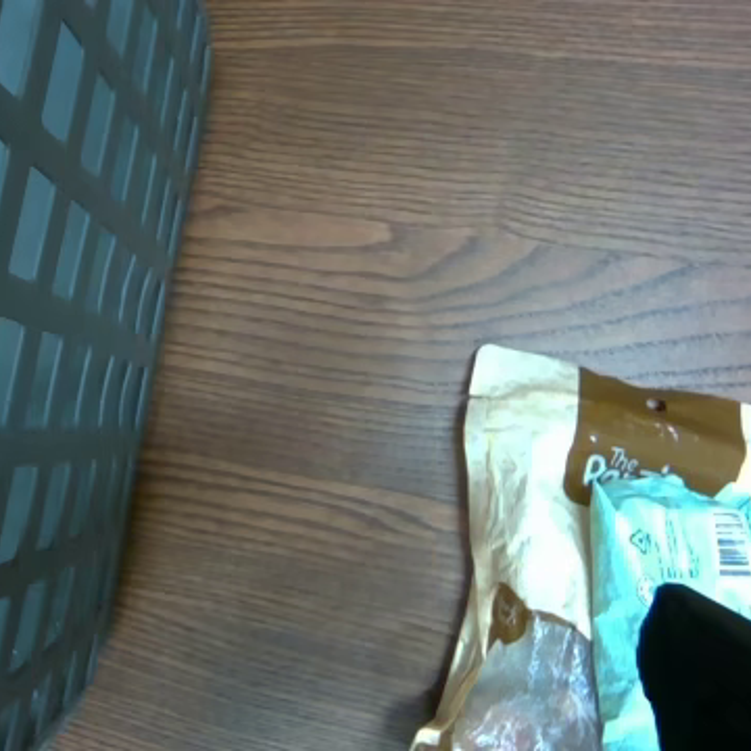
Is the tan snack bag near (570, 428) too far for the gripper's fingertips, given they can travel 90 millimetres at most? Yes or no? Yes
Determine whether the teal packet near (676, 535) must be displaced right or left in the image frame to align with the gripper. left
